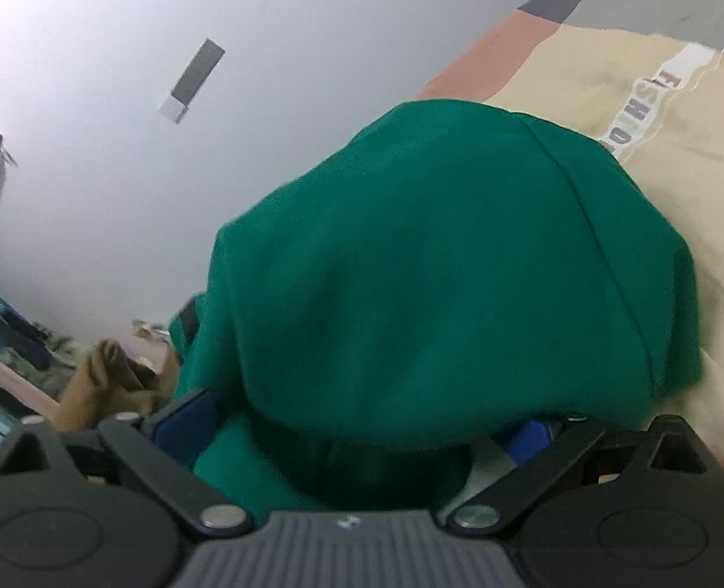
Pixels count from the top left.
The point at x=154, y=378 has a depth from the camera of 0.7 meters.
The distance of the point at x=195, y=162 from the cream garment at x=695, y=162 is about 1.8 meters.
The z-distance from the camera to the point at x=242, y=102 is 1.6 meters.
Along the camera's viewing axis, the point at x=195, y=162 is 1.7 meters out.
